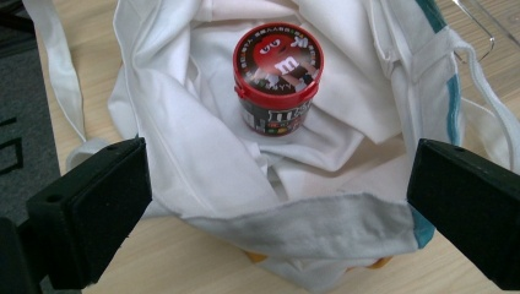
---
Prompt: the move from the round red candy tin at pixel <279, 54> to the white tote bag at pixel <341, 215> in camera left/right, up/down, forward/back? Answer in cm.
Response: 2.7 centimetres to the right; 9.8 centimetres down; 5.4 centimetres back

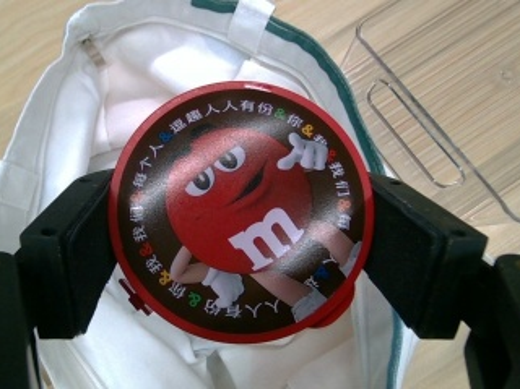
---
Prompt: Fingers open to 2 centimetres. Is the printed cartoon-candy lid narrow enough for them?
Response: no

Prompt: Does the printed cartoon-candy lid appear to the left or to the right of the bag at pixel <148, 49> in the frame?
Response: right

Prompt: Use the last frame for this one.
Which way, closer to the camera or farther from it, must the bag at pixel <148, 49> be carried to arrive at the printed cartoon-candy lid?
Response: closer

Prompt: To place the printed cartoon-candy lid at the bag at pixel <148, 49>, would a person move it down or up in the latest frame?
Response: up

